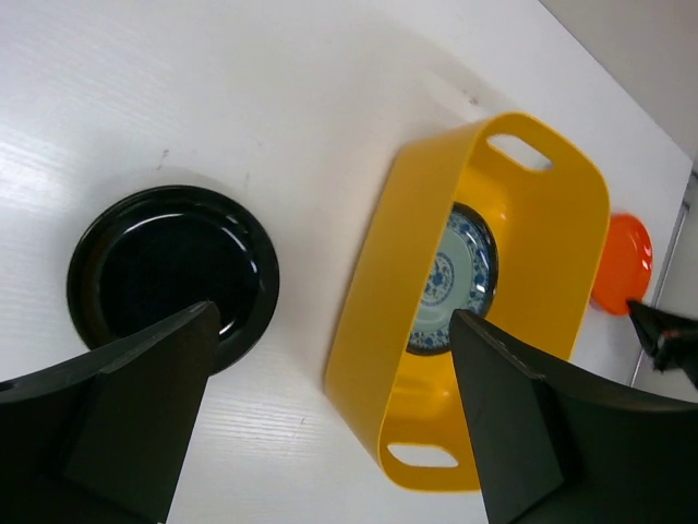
In the pointing direction, the distance still to close between the jaws and the patterned plate seen at [461, 283] is 18 centimeters.
In the pointing direction, the distance still to close between the jaws and the yellow bin seen at [382, 401] is 4 centimeters.
To reach the patterned plate seen at [461, 283], the hand has to go right.
